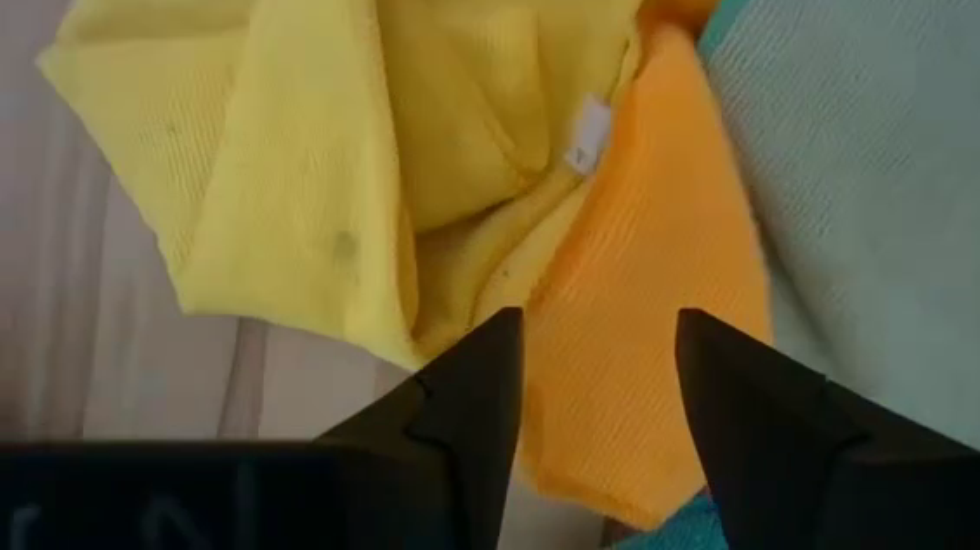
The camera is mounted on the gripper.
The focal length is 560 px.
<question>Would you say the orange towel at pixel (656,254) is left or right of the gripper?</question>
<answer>Looks like right.</answer>
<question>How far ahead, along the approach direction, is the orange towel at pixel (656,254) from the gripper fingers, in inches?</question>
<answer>Around 1.3 inches forward.</answer>
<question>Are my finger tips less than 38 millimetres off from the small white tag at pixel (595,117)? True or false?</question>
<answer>false</answer>
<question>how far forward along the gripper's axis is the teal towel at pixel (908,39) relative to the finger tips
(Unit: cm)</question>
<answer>About 5.7 centimetres, forward only.</answer>
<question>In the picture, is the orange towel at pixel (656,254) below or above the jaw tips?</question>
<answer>In the picture, the orange towel at pixel (656,254) is above the jaw tips.</answer>
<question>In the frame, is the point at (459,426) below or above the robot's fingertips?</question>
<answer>In the frame, the point at (459,426) is below the robot's fingertips.</answer>
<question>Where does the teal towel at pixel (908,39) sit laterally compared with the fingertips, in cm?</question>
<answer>Approximately 8.0 centimetres right.</answer>
